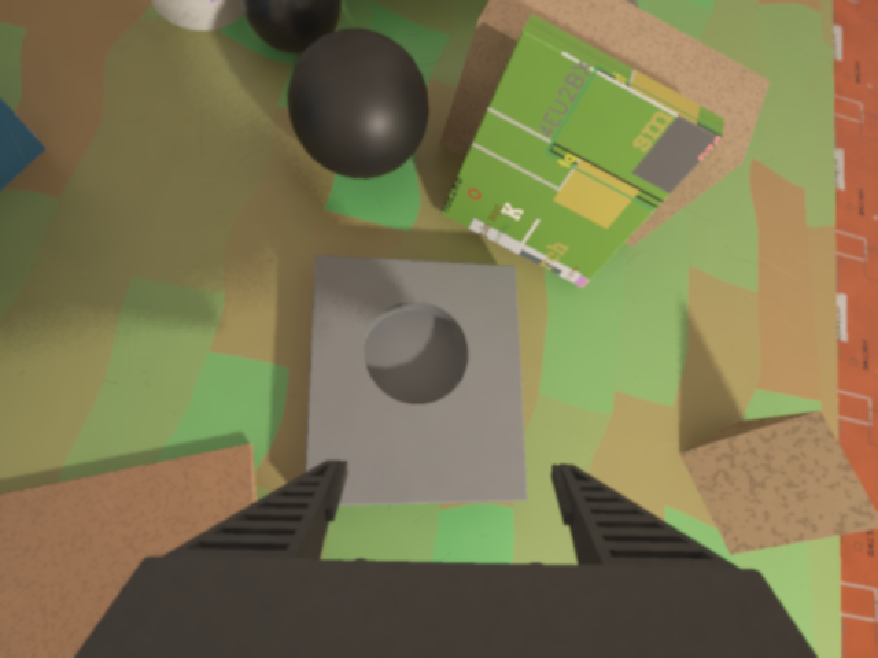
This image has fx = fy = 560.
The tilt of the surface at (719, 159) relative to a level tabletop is 89 degrees.
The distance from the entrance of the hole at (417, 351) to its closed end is 0.5 inches.
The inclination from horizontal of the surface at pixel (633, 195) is 74 degrees.
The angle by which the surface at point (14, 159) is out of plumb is 0 degrees.
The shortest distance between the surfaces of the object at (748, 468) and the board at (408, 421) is 3.0 inches.
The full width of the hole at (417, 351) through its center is 1.6 inches.
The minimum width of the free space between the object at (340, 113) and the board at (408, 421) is 1.3 inches.
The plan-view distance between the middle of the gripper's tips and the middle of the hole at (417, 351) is 1.8 inches.
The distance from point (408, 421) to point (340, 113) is 4.6 inches.
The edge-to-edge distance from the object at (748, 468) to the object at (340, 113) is 6.8 inches.
